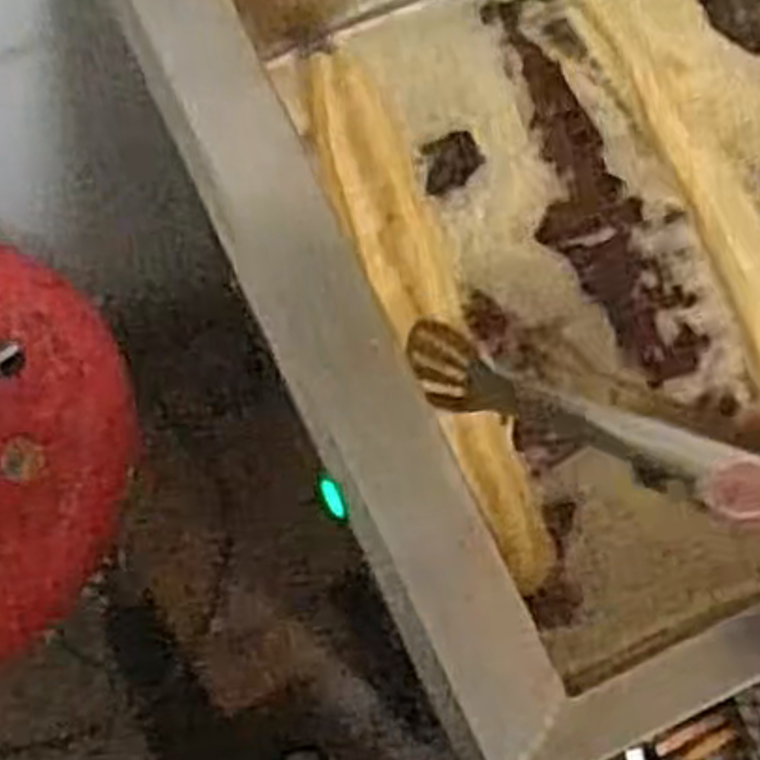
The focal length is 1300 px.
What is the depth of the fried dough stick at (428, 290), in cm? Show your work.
Edge pixels: (311, 52), (553, 569)
True size ~ 31.8 cm
Size in pixels = sqrt((553 - 311)**2 + (569 - 52)**2) = 571 px
Distance = focal length * true size / size in pixels = 1300 * 31.8 / 571 = 72.4 cm
